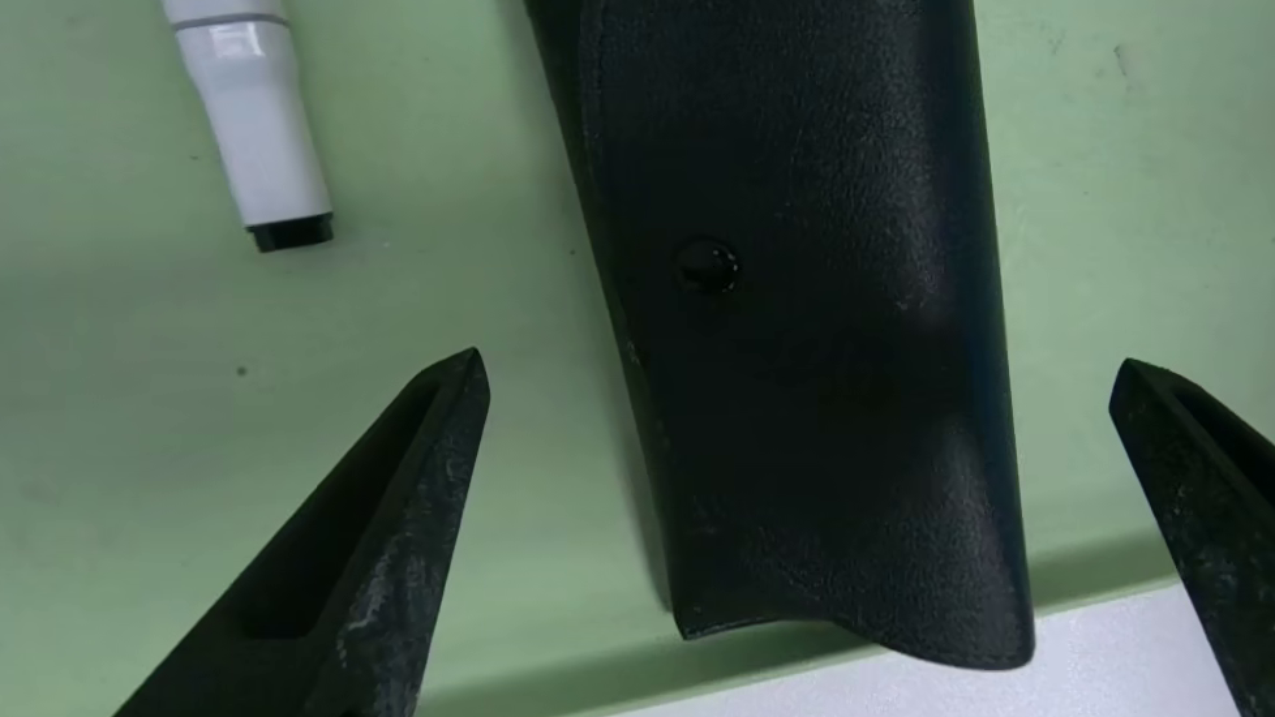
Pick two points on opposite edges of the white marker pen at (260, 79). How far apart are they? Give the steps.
True size ~ 1.6 cm
Opposite edges: (200, 96), (298, 70)
Size in the image = sqrt((298 - 200)**2 + (96 - 70)**2) = 101 px
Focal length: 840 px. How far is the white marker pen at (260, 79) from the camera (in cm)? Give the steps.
Depth = focal length * true size / size in the image = 840 * 1.6 / 101 = 13.3 cm
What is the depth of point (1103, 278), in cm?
18.0
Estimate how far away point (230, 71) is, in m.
0.14
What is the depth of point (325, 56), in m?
0.15
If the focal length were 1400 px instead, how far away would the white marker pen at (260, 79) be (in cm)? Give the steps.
Depth = focal length * true size / size in the image = 1400 * 1.6 / 101 = 22.2 cm
